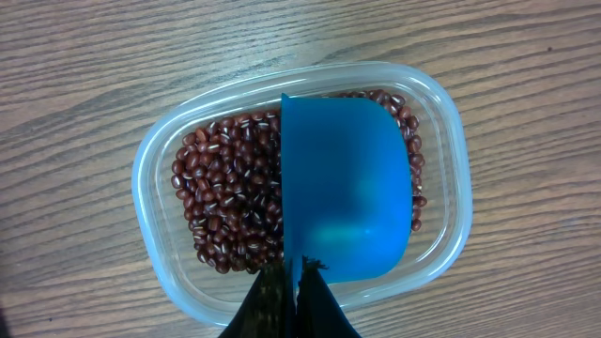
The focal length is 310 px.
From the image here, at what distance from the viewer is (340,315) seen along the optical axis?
0.06 meters

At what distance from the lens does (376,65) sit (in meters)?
0.14

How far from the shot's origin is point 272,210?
16.3 cm

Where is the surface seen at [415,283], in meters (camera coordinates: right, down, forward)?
(0.061, 0.060, 0.157)

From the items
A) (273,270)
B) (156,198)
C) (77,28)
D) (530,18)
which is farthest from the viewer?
(530,18)

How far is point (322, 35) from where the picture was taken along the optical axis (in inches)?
7.98

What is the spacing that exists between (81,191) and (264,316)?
0.20 metres

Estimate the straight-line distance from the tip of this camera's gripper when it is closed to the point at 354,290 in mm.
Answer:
80

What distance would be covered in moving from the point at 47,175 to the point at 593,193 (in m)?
0.40

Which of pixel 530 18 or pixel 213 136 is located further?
pixel 530 18

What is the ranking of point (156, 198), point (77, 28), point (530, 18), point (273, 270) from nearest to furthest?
point (273, 270)
point (156, 198)
point (77, 28)
point (530, 18)

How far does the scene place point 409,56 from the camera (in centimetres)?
20.9

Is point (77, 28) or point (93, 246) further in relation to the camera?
point (93, 246)

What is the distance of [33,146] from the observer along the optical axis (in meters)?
0.20

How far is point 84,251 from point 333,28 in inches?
9.11

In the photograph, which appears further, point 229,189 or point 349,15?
point 349,15

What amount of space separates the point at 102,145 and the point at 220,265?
0.383ft

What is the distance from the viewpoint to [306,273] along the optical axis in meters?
0.08

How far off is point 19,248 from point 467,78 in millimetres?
335

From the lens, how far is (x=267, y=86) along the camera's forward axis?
140 mm

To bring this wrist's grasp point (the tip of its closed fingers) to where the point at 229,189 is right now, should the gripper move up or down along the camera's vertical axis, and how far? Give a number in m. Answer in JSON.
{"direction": "up", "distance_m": 0.023}

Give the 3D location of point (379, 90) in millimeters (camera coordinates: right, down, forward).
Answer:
(41, -39, 153)

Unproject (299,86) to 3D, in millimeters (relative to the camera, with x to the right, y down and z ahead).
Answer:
(0, -38, 144)

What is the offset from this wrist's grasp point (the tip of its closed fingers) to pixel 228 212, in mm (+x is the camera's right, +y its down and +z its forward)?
(-36, -11, 65)

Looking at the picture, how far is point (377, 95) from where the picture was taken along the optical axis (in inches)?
6.07

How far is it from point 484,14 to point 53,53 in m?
0.29

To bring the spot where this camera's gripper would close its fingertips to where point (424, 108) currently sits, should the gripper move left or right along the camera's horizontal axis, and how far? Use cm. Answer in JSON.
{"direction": "right", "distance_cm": 6.4}
